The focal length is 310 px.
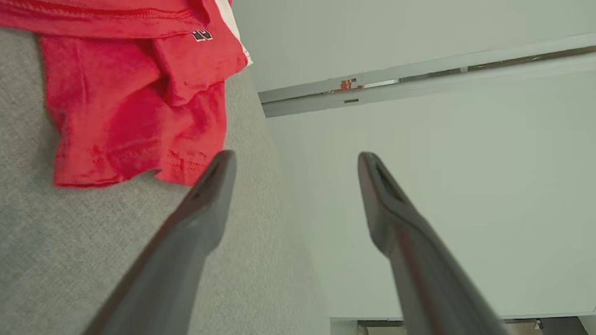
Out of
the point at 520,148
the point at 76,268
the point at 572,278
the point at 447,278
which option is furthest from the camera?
the point at 572,278

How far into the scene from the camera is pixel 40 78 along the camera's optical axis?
13.4 centimetres

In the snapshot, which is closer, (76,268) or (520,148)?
(76,268)

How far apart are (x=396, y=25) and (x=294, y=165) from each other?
45.3 cm

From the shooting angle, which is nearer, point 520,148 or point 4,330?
point 4,330

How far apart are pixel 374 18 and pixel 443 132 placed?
336 mm

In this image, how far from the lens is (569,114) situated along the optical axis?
0.700 meters

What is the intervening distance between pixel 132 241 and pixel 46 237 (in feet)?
0.166

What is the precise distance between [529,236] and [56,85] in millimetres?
1173

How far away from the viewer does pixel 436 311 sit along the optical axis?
0.064m

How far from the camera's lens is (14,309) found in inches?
4.84

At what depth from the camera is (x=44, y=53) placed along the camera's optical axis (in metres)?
0.133

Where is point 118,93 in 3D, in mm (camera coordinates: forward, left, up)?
(159, 98, 40)

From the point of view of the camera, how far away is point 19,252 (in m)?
0.126

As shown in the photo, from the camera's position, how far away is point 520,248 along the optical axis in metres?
0.972

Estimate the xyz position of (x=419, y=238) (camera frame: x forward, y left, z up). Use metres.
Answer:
(0.076, -0.030, -0.017)

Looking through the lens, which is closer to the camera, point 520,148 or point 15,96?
point 15,96

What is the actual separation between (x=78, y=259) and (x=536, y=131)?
915 mm

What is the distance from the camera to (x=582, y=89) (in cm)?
66.1

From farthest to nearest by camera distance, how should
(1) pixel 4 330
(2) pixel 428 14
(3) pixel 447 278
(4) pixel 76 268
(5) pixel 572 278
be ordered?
1. (5) pixel 572 278
2. (2) pixel 428 14
3. (4) pixel 76 268
4. (1) pixel 4 330
5. (3) pixel 447 278

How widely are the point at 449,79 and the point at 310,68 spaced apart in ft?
1.052

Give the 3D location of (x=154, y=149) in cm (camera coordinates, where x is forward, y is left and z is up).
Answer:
(16.4, 7.9, 1.0)

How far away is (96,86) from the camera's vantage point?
0.483ft
